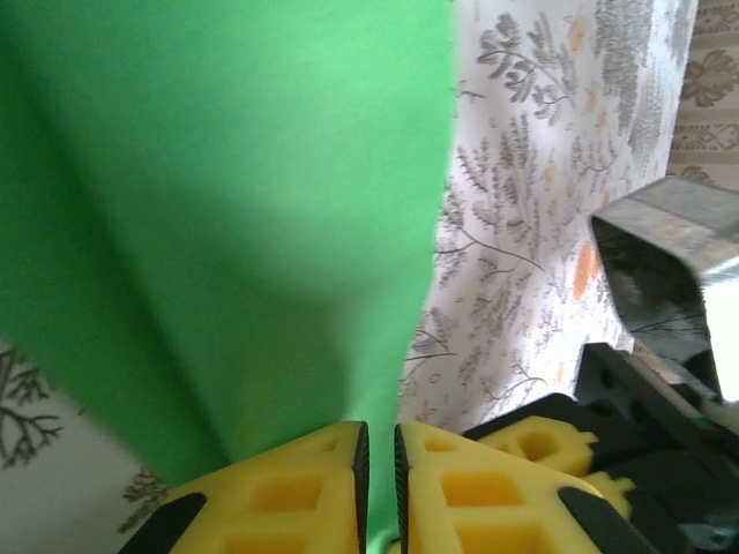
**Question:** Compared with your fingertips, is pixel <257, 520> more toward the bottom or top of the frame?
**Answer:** bottom

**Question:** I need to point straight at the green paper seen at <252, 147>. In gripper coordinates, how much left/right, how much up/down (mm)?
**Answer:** 23 millimetres left, then 58 millimetres up

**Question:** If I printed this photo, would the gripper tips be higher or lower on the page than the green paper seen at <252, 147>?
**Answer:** lower

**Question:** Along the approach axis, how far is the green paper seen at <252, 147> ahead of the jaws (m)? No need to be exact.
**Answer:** 0.01 metres

